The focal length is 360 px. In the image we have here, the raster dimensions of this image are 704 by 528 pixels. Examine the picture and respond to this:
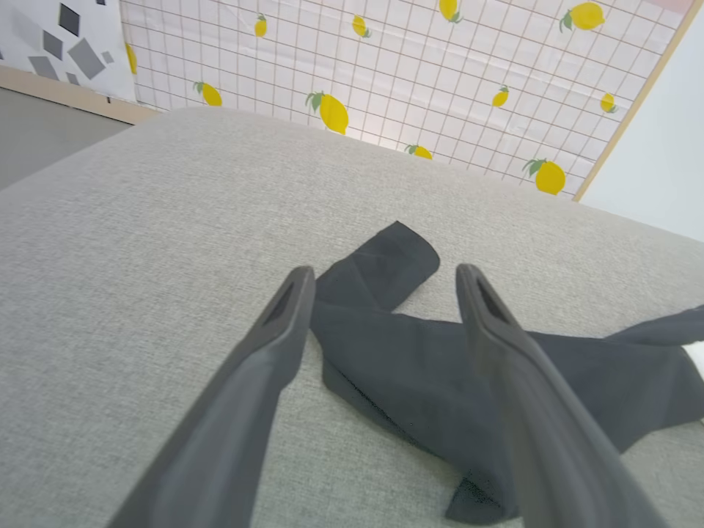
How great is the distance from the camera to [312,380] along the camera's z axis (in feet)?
0.613

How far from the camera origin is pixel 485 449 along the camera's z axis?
0.166m

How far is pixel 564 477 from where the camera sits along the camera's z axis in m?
0.053

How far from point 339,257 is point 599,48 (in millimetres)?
827

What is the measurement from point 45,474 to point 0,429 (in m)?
0.031

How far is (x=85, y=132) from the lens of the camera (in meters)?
0.995

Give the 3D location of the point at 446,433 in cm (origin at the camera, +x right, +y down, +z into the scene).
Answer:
(4.6, 8.2, 17.1)

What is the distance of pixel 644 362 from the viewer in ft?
0.651

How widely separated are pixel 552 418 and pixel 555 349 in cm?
17.8

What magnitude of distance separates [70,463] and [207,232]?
148 mm

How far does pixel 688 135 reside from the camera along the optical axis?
0.792 meters

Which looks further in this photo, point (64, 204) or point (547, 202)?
point (547, 202)

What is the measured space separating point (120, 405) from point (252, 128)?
0.323 meters

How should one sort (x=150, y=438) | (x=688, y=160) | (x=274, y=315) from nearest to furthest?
(x=274, y=315) → (x=150, y=438) → (x=688, y=160)

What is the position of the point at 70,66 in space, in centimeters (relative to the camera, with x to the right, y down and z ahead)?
(-77.7, -54.5, 97.3)

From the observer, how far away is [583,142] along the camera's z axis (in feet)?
2.660

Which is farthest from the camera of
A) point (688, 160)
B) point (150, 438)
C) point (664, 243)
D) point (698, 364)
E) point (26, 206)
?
point (688, 160)

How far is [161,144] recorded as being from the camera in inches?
13.59

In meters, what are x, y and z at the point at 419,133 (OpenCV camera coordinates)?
(0.173, -0.335, 0.888)

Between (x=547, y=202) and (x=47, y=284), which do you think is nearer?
(x=47, y=284)

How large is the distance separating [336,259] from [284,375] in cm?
16.6

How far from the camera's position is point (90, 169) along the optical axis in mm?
301

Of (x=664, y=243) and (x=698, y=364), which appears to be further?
(x=664, y=243)
